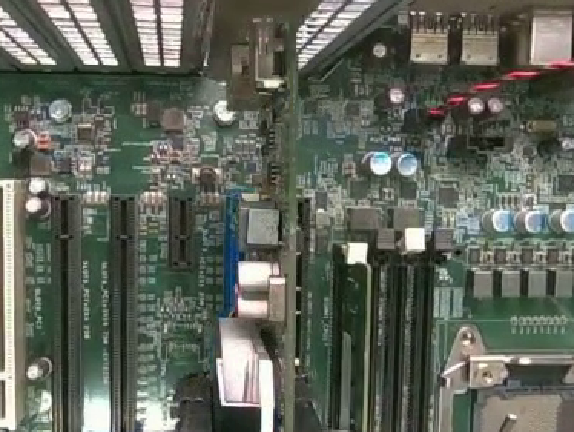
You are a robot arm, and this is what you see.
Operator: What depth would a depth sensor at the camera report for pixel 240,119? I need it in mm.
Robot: 217 millimetres.
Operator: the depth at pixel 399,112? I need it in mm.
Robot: 227 millimetres.
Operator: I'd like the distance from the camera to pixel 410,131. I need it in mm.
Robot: 228 millimetres.
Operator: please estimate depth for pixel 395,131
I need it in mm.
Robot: 228 millimetres.
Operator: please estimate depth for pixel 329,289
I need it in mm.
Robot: 225 millimetres.
